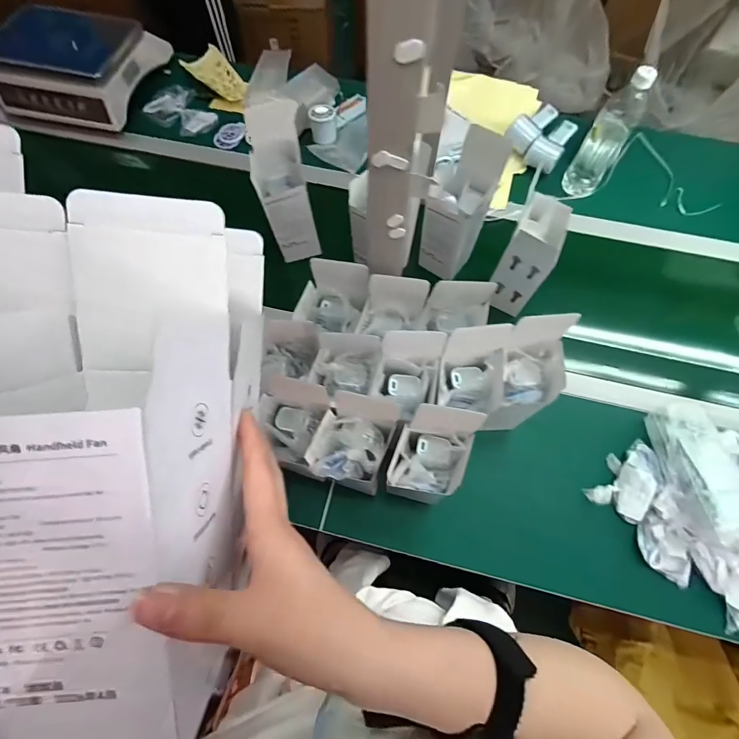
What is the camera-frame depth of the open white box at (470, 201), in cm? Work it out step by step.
Opposite edges: (487, 128), (430, 273)
True span parallel to the image plane ≈ 25.3 cm
Span in the image = √((487 − 430)² + (273 − 128)²) = 156 px
Focal length ≈ 380 px
Distance from the camera = focal length × true span / span in the image = 380 × 25.3 / 156 = 61.6 cm
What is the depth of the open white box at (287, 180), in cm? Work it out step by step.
Opposite edges: (266, 100), (292, 262)
True span parallel to the image plane ≈ 26.9 cm
Span in the image = √((292 − 266)² + (262 − 100)²) = 164 px
Distance from the camera = focal length × true span / span in the image = 380 × 26.9 / 164 = 62.3 cm
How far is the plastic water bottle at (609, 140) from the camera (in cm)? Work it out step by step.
Opposite edges: (648, 65), (572, 198)
True span parallel to the image plane ≈ 28.1 cm
Span in the image = √((648 − 572)² + (198 − 65)²) = 153 px
Distance from the camera = focal length × true span / span in the image = 380 × 28.1 / 153 = 69.8 cm
